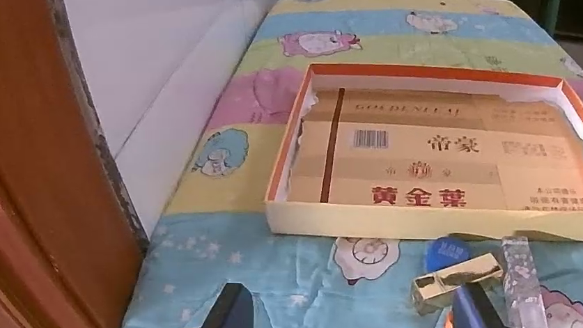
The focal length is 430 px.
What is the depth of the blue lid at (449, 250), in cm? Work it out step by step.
Actual size ≈ 3.1 cm
Edge pixels: (424, 259), (466, 245)
Size in pixels = √((466 − 424)² + (259 − 245)²) = 44 px
Depth = focal length × actual size ÷ size in pixels = 430 × 3.1 ÷ 44 = 30.3 cm
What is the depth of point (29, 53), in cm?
17.0
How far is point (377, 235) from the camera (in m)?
0.310
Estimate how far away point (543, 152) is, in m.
0.387
